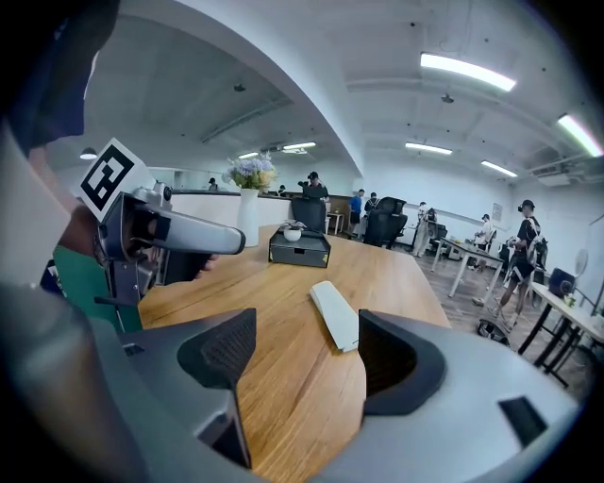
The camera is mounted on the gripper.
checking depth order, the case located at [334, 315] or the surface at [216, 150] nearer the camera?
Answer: the case located at [334, 315]
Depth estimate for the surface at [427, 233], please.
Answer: 3.04m
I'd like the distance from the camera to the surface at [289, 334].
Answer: 0.21m
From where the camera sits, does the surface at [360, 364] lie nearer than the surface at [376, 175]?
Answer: yes
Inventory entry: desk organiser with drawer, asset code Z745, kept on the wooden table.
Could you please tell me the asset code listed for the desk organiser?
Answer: Z745
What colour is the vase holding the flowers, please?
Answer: White
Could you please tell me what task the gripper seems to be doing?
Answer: Picking up an object from the table
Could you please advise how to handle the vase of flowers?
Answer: Grip the vase gently around its body and keep it upright so that it doesn't tip over.
